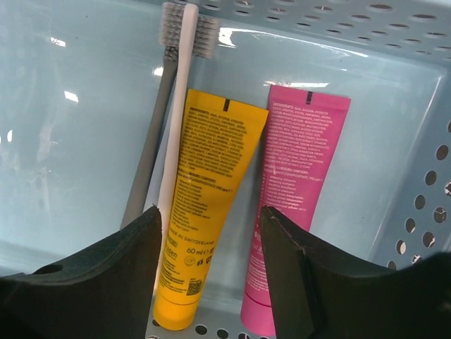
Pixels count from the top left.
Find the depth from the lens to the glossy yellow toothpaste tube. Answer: I'd say 0.168 metres.
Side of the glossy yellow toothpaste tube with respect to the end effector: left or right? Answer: Easy: right.
